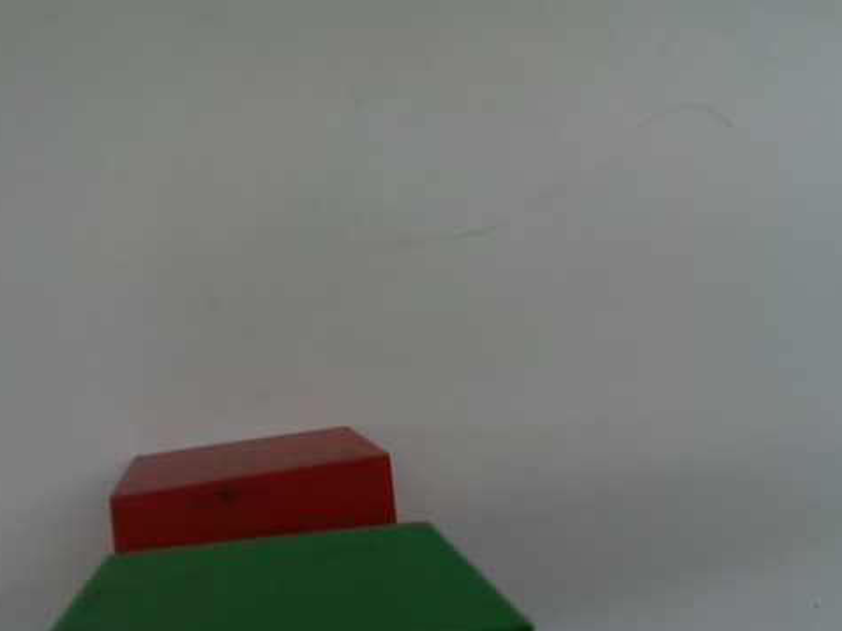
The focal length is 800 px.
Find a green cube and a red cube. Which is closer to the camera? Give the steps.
Green cube: pixel (292, 584), depth ≈ 13.7 cm
Red cube: pixel (251, 490), depth ≈ 16.4 cm
Depths: 13.7 < 16.4
Closer to the camera: green cube
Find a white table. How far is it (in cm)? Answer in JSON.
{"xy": [525, 266], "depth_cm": 19.4}
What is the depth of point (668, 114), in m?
0.19
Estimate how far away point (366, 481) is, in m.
0.17
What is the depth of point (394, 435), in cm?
19.6
